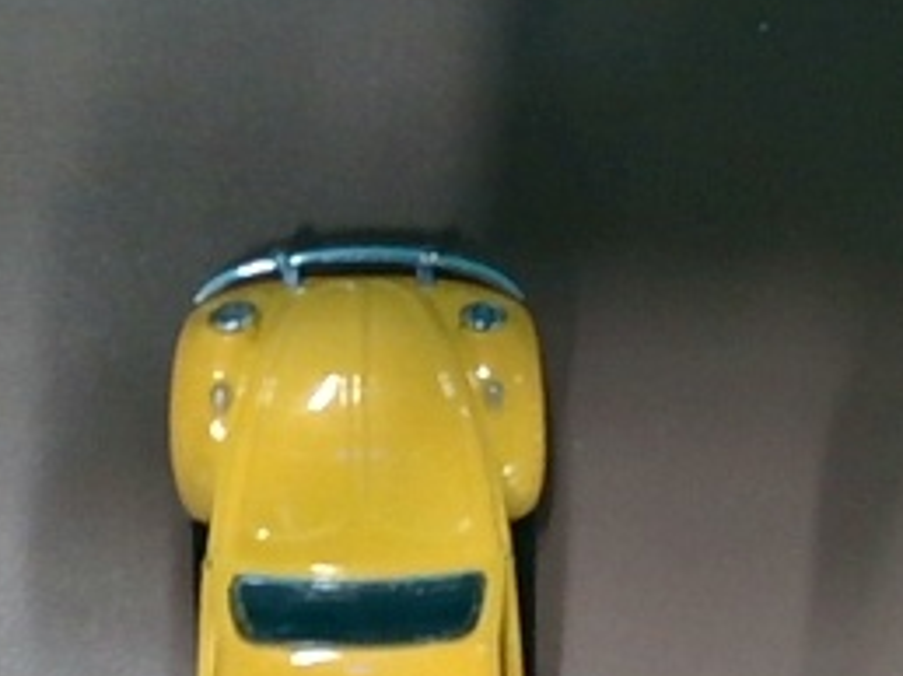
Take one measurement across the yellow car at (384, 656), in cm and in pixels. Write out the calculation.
True size ≈ 3.9 cm
Edges: (201, 656), (519, 656)
Apparent size = 519 − 201 = 318 px
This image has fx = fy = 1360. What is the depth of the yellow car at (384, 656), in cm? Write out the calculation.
Distance = focal length × true size ÷ apparent size = 1360 × 3.9 ÷ 318 = 16.7 cm
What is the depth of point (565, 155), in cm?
18.7
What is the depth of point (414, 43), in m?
0.18
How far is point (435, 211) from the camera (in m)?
0.19
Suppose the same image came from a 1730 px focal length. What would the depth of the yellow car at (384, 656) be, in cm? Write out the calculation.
Distance = focal length × true size ÷ apparent size = 1730 × 3.9 ÷ 318 = 21.2 cm
